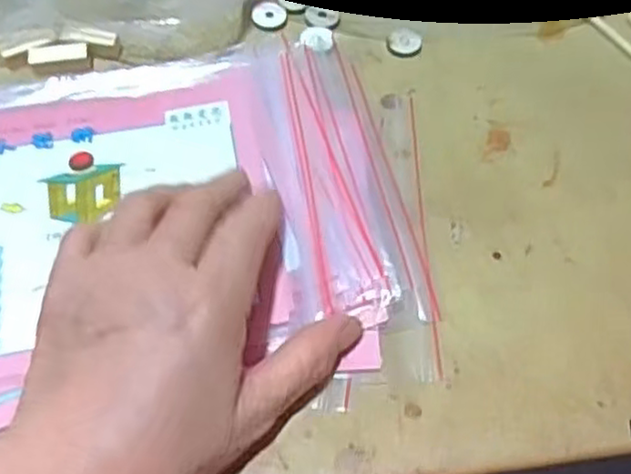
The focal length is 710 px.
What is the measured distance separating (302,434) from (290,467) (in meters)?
0.014

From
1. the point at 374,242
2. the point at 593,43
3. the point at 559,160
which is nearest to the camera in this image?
the point at 374,242

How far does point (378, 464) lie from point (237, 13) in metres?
0.262

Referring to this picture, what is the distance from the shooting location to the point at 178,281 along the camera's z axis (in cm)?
25.9

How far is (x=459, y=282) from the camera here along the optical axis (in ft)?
1.039

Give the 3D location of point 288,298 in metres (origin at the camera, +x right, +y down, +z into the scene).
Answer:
(-0.012, 0.027, 0.306)

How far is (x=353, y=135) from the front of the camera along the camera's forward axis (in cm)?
35.0

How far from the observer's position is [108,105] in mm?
370

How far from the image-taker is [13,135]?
1.177ft

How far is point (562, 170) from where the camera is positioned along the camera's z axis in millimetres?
348

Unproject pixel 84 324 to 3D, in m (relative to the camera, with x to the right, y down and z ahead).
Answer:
(-0.081, 0.031, 0.252)

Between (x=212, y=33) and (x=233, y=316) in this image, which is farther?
(x=212, y=33)

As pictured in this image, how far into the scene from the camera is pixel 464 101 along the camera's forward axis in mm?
374

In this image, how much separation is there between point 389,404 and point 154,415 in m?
0.096

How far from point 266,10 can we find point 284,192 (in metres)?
0.130

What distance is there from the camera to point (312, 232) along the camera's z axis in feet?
1.038

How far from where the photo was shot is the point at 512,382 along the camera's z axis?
290mm

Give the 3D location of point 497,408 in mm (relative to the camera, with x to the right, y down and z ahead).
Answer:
(74, 70, 284)

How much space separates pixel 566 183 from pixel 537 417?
0.403ft

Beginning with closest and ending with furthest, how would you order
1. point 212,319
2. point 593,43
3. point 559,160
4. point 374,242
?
point 212,319 → point 374,242 → point 559,160 → point 593,43

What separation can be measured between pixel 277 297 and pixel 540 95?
184mm

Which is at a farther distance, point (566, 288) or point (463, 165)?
point (463, 165)

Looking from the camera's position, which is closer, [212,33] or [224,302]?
[224,302]
